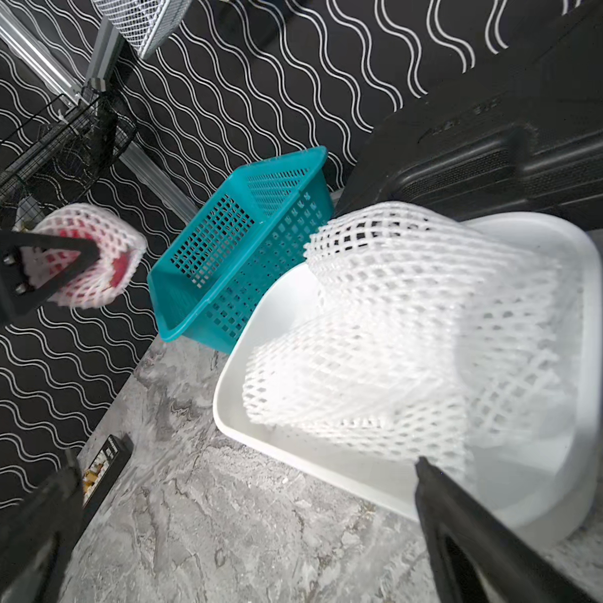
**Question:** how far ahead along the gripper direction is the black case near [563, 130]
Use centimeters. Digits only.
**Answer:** 15.8

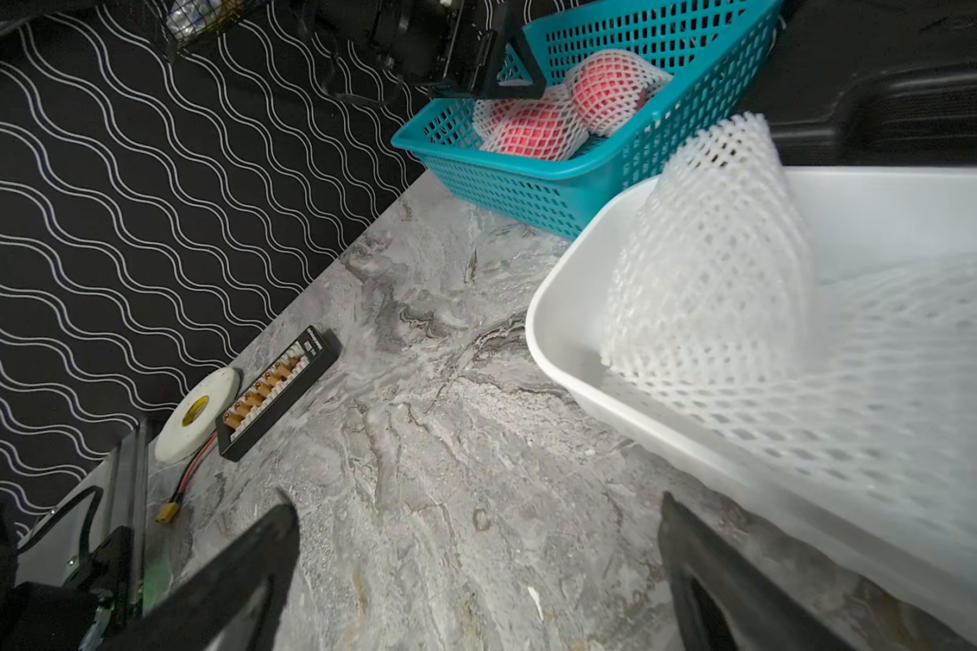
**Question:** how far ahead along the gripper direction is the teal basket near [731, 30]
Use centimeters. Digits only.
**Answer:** 23.1

